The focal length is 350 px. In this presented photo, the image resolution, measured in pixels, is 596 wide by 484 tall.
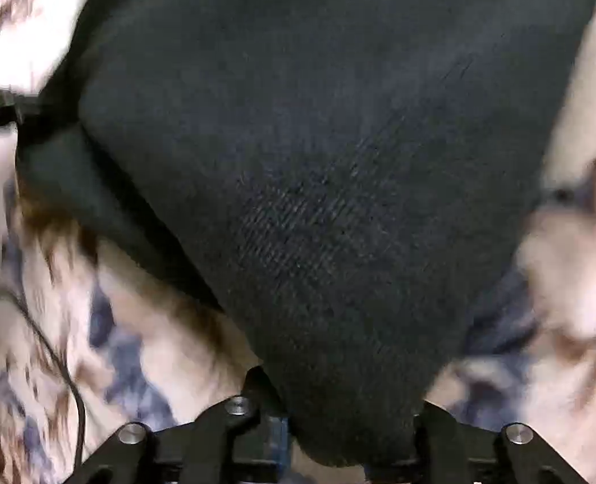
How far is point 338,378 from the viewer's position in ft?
0.245

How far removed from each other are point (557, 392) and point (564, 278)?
53 millimetres

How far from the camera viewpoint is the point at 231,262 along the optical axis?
83mm

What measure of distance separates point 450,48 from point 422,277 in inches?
2.73

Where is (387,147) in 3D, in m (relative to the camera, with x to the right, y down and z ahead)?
(0.021, -0.022, 0.080)

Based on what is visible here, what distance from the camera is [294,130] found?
0.270 ft

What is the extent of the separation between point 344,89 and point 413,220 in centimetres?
3.8

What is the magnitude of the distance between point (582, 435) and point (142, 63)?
0.236 metres

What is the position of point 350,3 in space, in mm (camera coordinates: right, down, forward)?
(15, -75, 92)

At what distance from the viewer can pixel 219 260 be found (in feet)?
0.280

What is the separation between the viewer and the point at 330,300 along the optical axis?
2.94 inches

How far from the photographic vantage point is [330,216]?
0.077 metres

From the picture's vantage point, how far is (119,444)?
0.062 meters

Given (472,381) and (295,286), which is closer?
(295,286)

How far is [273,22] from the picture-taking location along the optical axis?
0.091 metres

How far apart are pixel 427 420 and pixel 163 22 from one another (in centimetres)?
14.0

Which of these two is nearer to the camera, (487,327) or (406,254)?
(406,254)

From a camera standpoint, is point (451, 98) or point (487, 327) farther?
point (487, 327)

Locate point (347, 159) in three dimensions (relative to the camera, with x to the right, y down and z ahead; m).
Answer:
(0.011, -0.019, 0.079)

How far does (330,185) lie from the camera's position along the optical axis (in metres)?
0.078
